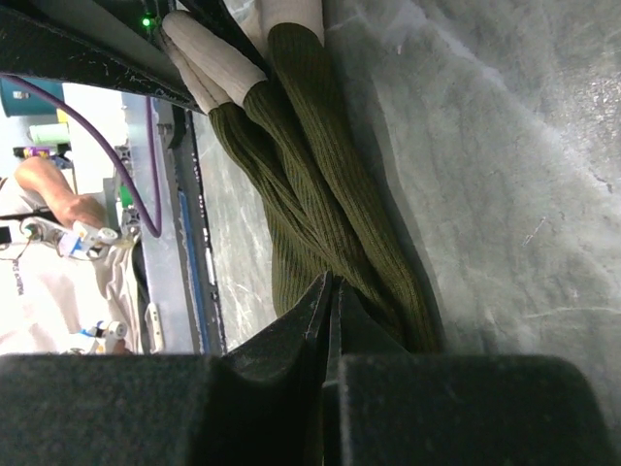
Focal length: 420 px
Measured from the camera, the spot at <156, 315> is 28.6 in away.
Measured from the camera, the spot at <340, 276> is 5.4 in away.
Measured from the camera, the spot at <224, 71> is 5.7 in away.
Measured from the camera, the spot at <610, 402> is 3.0 in away.
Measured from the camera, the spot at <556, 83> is 3.1 in away.
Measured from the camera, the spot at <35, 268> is 43.9 in away.
